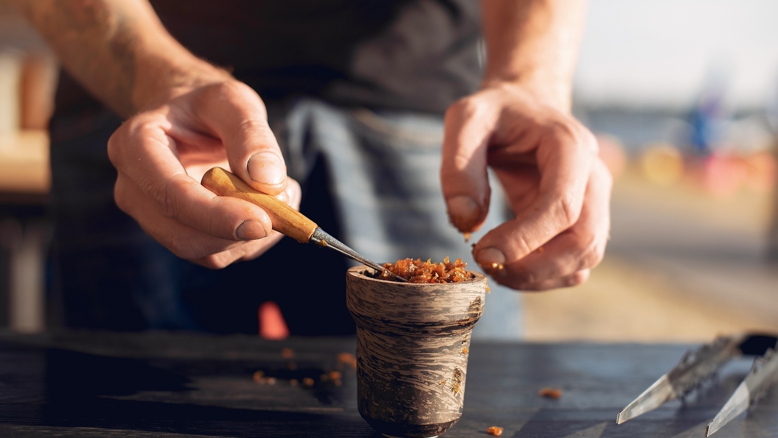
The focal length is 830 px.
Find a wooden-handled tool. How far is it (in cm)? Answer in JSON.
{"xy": [282, 215], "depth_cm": 41.9}
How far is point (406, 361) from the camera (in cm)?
40.2
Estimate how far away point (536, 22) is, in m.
0.594
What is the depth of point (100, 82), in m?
0.554
